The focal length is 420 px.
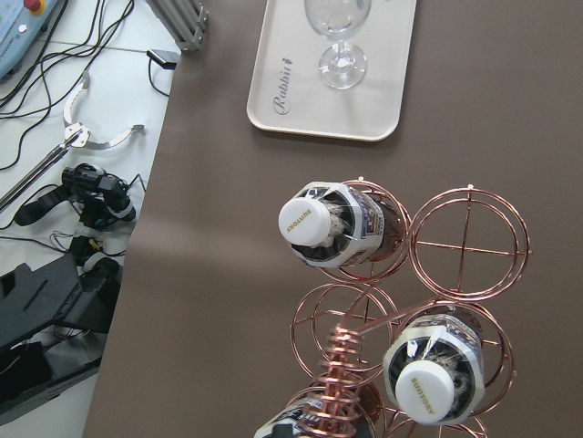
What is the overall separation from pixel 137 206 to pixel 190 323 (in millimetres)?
258

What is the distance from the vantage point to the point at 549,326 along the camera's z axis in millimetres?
528

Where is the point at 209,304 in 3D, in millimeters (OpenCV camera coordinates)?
(-116, 117, 601)

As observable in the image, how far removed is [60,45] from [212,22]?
1.223 ft

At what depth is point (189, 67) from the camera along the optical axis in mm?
658

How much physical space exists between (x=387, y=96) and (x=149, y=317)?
18.26 inches

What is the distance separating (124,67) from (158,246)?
0.39 m

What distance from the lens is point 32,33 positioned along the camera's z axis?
82.4 centimetres

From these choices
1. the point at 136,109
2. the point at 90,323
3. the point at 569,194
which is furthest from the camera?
the point at 136,109

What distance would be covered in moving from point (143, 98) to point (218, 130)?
0.23 m

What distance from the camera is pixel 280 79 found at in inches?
24.82

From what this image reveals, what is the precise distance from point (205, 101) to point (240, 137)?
0.08 m

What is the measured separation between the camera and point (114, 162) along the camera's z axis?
30.29 inches

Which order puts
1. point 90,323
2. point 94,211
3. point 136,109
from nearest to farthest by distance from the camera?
point 90,323 < point 94,211 < point 136,109

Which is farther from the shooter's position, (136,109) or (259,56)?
(136,109)

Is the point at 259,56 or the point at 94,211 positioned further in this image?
the point at 94,211

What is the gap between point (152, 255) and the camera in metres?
0.62

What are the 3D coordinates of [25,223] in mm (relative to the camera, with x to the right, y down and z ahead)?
(-478, 3, 756)

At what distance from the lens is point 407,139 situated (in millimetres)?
590

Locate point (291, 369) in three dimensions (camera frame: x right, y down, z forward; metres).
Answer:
(0.000, 0.198, 0.570)

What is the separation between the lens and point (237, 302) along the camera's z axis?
59.6 cm

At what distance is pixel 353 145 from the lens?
0.60 meters

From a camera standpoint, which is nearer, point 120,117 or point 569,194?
point 569,194
